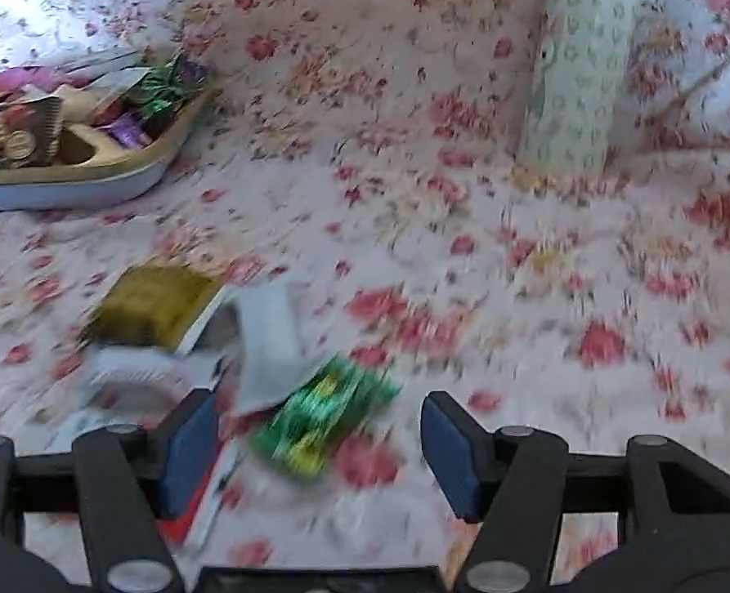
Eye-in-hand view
Out of the spot at (127, 302) and the spot at (579, 246), the one further from the camera is the spot at (579, 246).
Of the spot at (359, 186) and the spot at (595, 549), the lower depth value goes to the spot at (595, 549).
From where the picture was taken, the spot at (714, 190) is about 13.4 inches away.
Straight-line distance, the spot at (714, 190) to the spot at (125, 218): 14.4 inches.
The spot at (125, 218) appears at a camera distance of 13.5 inches.
The picture puts the spot at (226, 246) at a depth of 13.0 inches.
